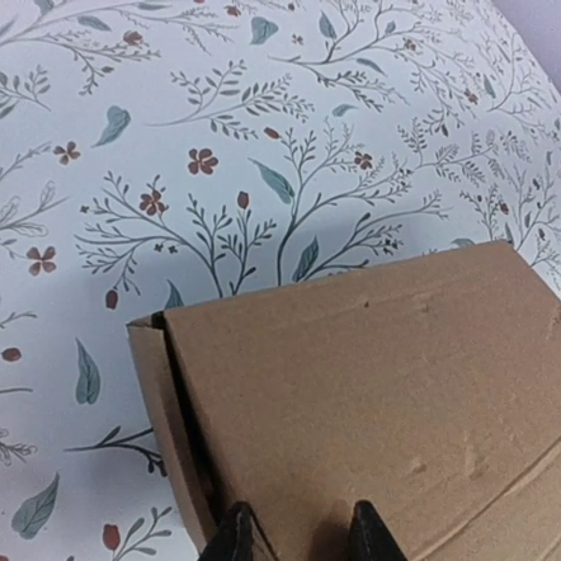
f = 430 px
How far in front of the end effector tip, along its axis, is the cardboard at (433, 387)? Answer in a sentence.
The approach-axis offset between the TCP and the cardboard at (433, 387) is 4.4 centimeters.

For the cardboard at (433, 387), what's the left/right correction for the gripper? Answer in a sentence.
I need to move sideways to line up with the cardboard at (433, 387), and the move is 4.1 centimeters right.

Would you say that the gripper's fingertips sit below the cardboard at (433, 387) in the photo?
Yes.

